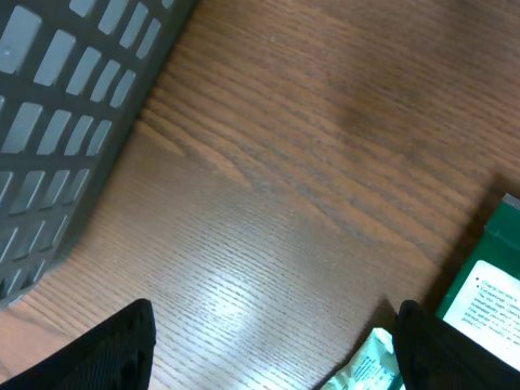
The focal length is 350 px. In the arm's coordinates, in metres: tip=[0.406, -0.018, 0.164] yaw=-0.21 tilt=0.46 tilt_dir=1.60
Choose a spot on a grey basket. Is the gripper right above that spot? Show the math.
Grey basket: at (41, 66)
Where the gripper would land: (297, 237)
Offset right in the picture ≈ -0.109 m
Offset up in the picture ≈ 0.089 m
Picture right, in the arm's axes = (cos(yaw), sin(yaw)) = (cos(-0.21), sin(-0.21)) = (0.978, -0.208)
Picture up, in the arm's axes = (-sin(yaw), cos(yaw)) = (0.208, 0.978)
Move = offset right × picture right + offset up × picture up = -0.109 × (0.978, -0.208) + 0.089 × (0.208, 0.978) = (-0.088, 0.110) m
Target = tip + move = (0.406, -0.018) + (-0.088, 0.110) = (0.318, 0.092) m
Distance to move = √((-0.088)² + 0.110²) = 0.141 m
Lined up (within 0.02 m)? 0.141 ≥ 0.02, so no
